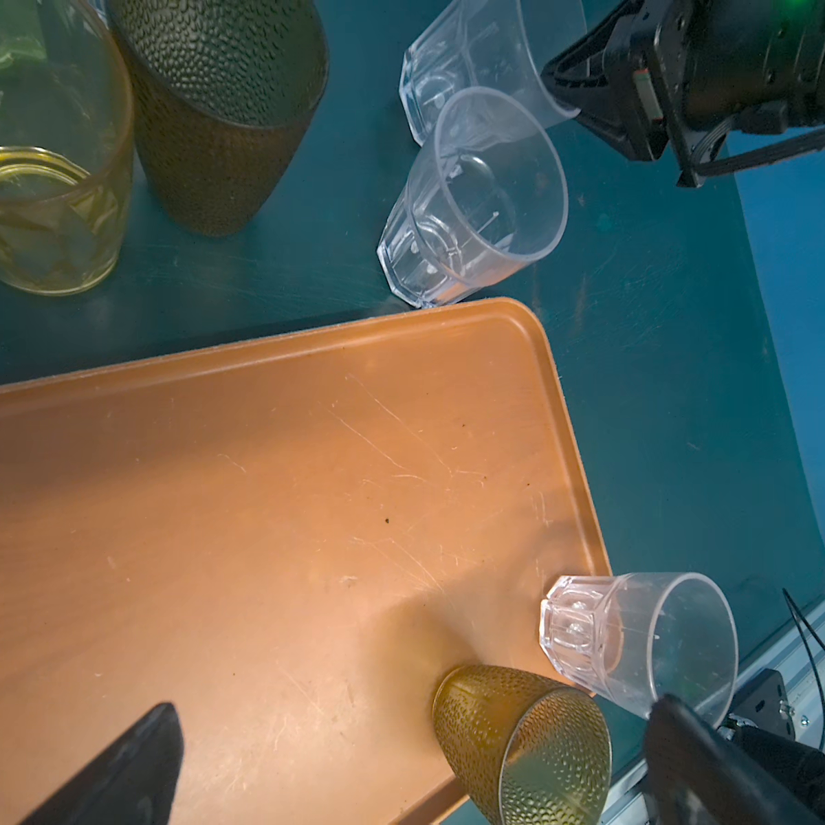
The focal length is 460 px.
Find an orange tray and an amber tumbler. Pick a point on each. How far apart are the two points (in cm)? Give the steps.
Orange tray: pixel (245, 531), depth: about 23.9 cm
Amber tumbler: pixel (553, 746), depth: about 22.5 cm
Offset in the image plane: about 18.2 cm
Depth offset = 23.9 - 22.5 = 1.4 cm
Total distance = sqrt(offset in the image plane^2 + depth offset^2) = sqrt(18.2^2 + 1.4^2) = 18.3 cm
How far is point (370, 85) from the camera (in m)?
0.304
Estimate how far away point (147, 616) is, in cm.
21.6
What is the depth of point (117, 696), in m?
0.208
